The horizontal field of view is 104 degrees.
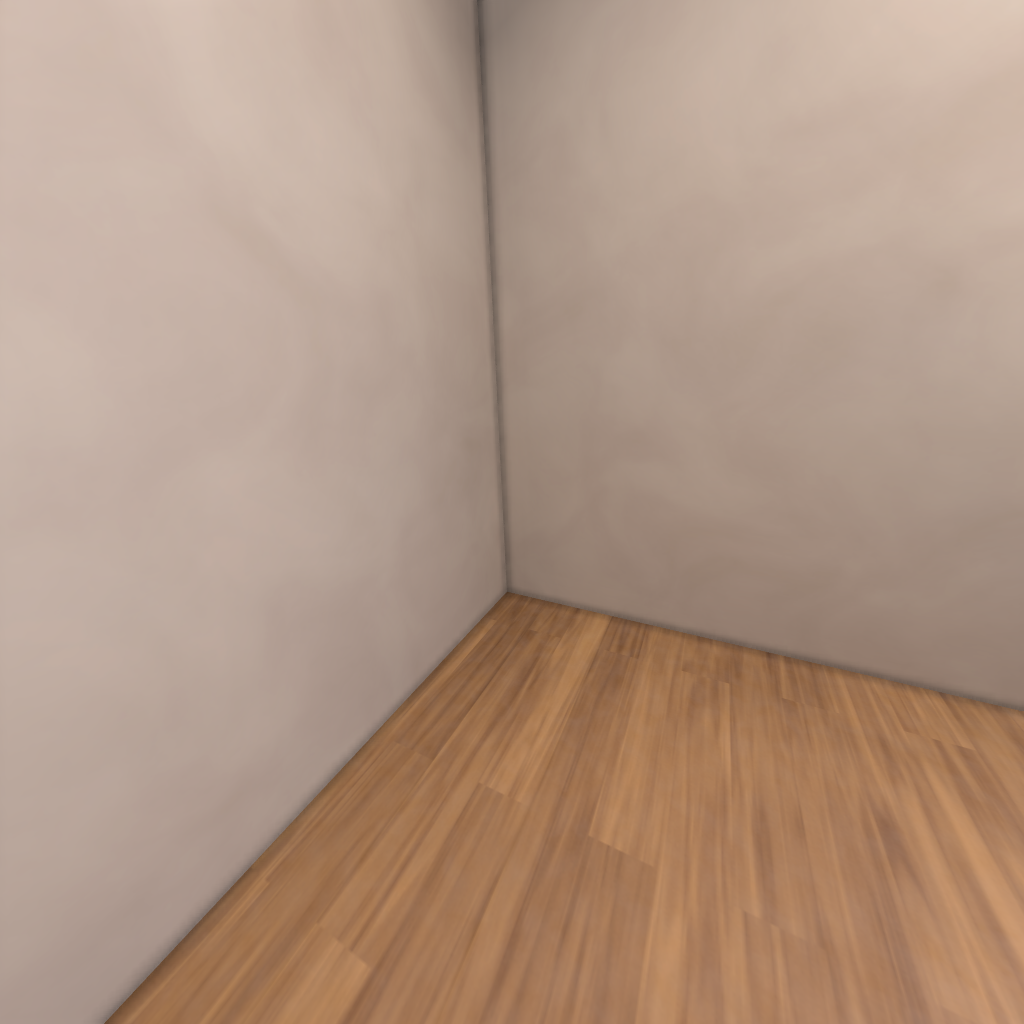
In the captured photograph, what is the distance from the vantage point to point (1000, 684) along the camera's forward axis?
1.036m

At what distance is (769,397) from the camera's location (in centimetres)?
106.0

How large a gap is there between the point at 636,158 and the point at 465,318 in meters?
0.595

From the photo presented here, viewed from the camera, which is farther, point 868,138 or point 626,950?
point 868,138

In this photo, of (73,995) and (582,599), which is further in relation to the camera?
(582,599)

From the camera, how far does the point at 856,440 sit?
3.305 feet

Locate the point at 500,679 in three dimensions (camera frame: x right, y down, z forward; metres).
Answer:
(-0.035, 0.516, 1.212)

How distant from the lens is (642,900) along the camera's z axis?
0.699 m

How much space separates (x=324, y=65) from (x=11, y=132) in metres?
0.536

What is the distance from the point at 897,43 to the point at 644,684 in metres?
1.540

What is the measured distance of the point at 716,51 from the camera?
2.942 feet

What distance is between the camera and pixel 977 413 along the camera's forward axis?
89.6 cm

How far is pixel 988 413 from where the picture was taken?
889mm

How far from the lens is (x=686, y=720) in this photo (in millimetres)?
1047

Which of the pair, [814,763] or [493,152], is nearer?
[814,763]

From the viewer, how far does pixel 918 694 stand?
1097mm

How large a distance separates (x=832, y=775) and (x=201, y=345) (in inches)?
59.05

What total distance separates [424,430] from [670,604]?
1.008m

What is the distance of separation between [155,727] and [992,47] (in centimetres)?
188.0

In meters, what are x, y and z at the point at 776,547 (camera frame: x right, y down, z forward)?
(0.785, 0.105, 1.169)

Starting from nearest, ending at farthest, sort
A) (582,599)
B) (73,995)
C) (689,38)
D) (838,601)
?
(73,995), (689,38), (838,601), (582,599)

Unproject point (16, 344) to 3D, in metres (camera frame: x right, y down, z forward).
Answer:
(-0.555, -0.188, 0.441)

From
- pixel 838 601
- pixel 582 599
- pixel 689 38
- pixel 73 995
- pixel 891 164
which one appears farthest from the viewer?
pixel 582 599
